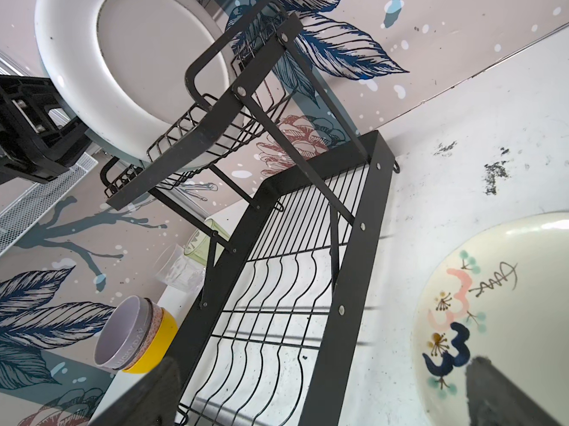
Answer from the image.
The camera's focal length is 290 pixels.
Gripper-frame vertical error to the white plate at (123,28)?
Move 11 centimetres up.
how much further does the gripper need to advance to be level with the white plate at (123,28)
26 centimetres forward.
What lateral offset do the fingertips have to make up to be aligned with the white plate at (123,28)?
19 centimetres to the left, more or less.
